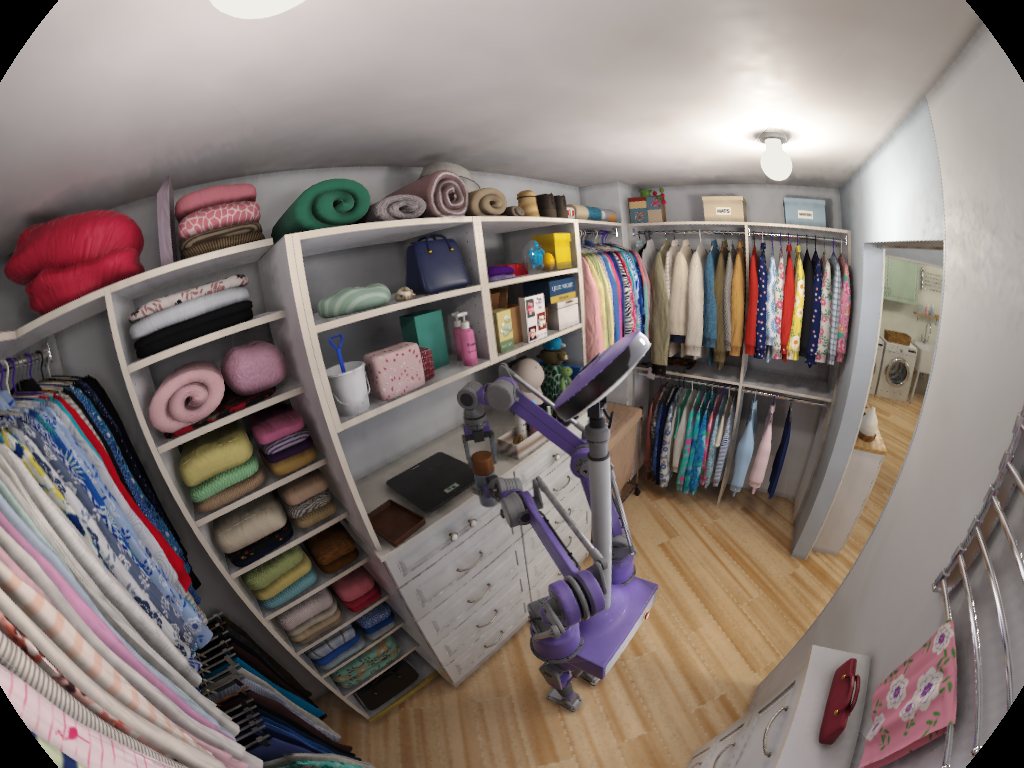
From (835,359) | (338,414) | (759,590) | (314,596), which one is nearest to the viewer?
(338,414)

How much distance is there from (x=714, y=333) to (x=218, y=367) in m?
2.45

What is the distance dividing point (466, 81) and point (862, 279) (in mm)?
1954

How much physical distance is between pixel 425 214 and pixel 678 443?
7.284 feet

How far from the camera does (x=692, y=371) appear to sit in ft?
7.86

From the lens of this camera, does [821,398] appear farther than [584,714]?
Yes

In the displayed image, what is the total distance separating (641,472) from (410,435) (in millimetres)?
2307

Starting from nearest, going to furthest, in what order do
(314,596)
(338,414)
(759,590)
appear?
(338,414), (314,596), (759,590)

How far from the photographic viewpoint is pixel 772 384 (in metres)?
2.00

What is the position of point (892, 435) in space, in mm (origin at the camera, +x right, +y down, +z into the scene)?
(4613, 624, 2537)

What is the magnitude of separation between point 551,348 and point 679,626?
176.3 centimetres

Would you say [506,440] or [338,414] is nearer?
[338,414]

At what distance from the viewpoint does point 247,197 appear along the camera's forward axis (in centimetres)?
67.7

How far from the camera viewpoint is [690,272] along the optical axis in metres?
1.95

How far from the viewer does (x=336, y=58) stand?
0.43 metres

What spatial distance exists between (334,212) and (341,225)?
0.04m

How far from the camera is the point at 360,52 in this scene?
43.2cm

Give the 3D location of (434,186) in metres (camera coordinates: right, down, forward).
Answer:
(-0.236, -0.600, 0.958)

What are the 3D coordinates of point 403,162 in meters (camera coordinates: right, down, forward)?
(-0.453, -0.926, 1.253)

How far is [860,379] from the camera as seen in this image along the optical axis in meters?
1.27

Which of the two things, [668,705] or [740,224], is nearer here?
[668,705]

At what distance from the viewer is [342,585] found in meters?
1.11

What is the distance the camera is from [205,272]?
2.597 feet
